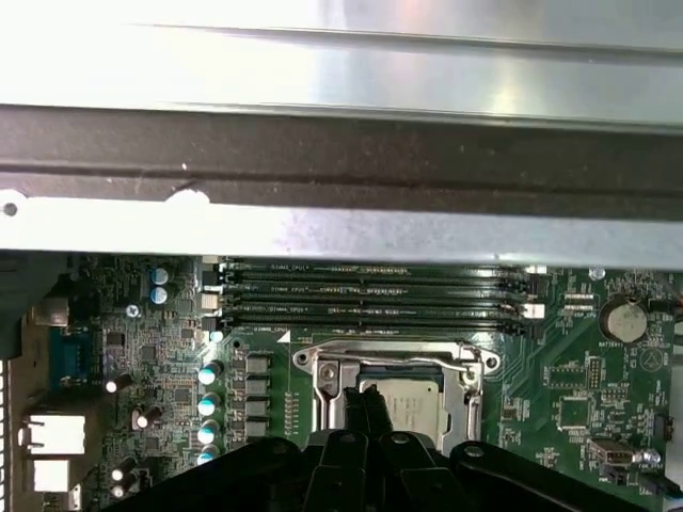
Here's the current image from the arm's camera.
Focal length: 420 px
From where this photo was taken, how far away is the surface at (70,415), in inches? Tell me briefly.
=> Its depth is about 6.9 inches.
I'd like the distance from the camera to the surface at (520,81). In inches, please. Tell me briefly.
=> Somewhere near 8.5 inches.
What's the range from the camera to the surface at (453,390), in inches? Tell me briefly.
=> About 8.0 inches from the camera.
How far is the surface at (265,385) from where the picture was taken, in inches? Tell me briefly.
=> The camera is 7.9 inches from the surface at (265,385).
Estimate how far from the lens the surface at (65,408) is. In inches, please. Tell me briefly.
=> The camera is 7.1 inches from the surface at (65,408).
depth from camera for the surface at (177,342)
In inches, please. Tell me briefly.
=> Depth: 8.0 inches.
For this image, determine the depth of the surface at (57,370). In inches, please. Tell me briefly.
=> It's 7.5 inches away.
